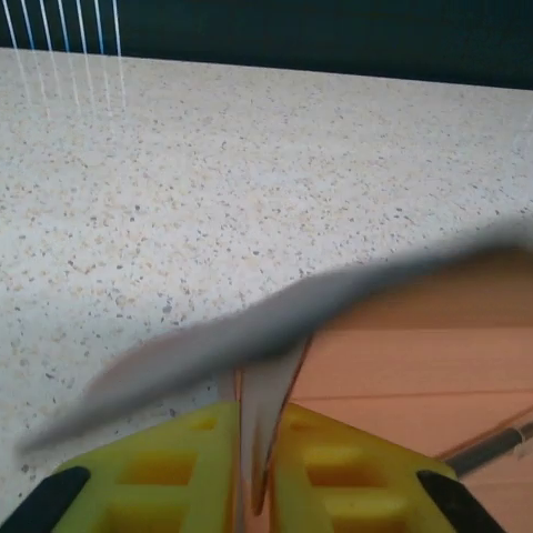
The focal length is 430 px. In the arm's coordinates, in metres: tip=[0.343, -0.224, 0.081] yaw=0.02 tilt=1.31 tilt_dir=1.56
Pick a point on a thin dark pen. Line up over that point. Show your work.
Thin dark pen: at (512, 439)
Going straight down, the gripper lands at: (225, 532)
Gap right in the picture: about 0.114 m
Gap up in the picture: about 0.038 m
Picture right, in the arm's axes = (cos(yaw), sin(yaw)) = (cos(0.02), sin(0.02)) = (1.000, 0.020)
Picture up, in the arm's axes = (-sin(yaw), cos(yaw)) = (-0.020, 1.000)
Move = gap right * picture right + gap up * picture up = 0.114 * (1.000, 0.020) + 0.038 * (-0.020, 1.000) = (0.113, 0.040) m
Target = tip + move = (0.343, -0.224) + (0.113, 0.040) = (0.456, -0.184) m
Length of the move = sqrt(0.113^2 + 0.040^2) = 0.120 m
Lined up already (within 0.02 m)? 0.120 >= 0.02, so no
